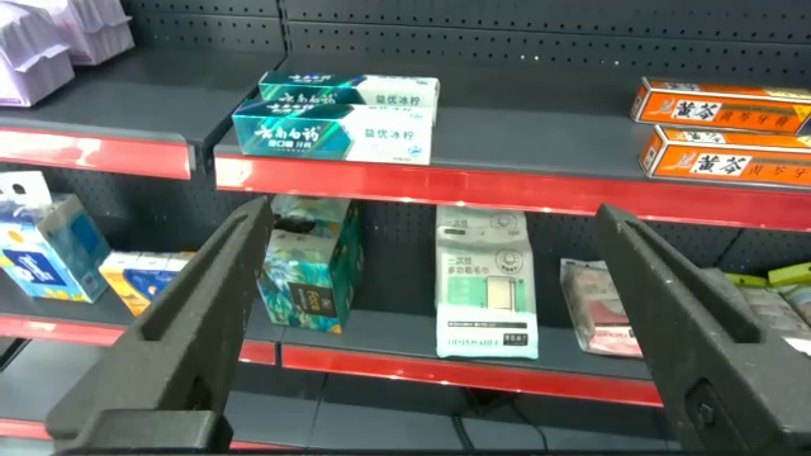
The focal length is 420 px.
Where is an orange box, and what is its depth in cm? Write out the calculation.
Pixel: (730, 157)
Edge pixels: (724, 181), (728, 131)
Size in the image = √((728 - 724)² + (181 - 131)²) = 50 px
Physical size ≈ 5.0 cm
Depth = focal length · physical size / size in the image = 420 · 5.0 / 50 = 42.0 cm
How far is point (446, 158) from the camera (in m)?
0.445
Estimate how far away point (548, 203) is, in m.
0.441
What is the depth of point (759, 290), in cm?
82.0
